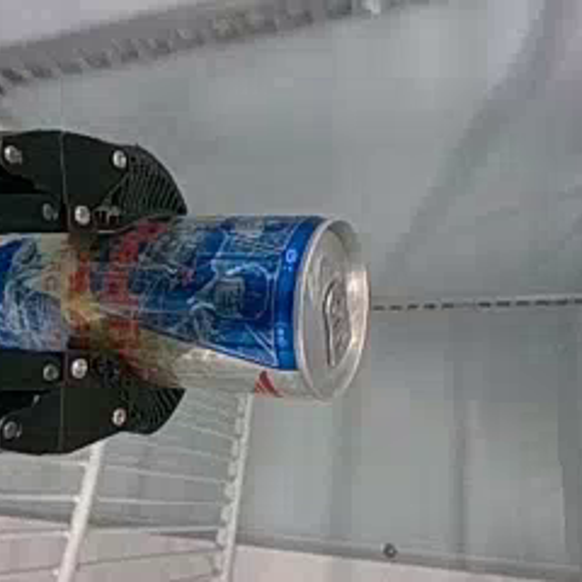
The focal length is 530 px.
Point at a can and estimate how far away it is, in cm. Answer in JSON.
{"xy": [221, 297], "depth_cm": 13.0}
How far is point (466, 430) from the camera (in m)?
0.417
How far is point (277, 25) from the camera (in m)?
0.183
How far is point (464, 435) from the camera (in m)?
0.416
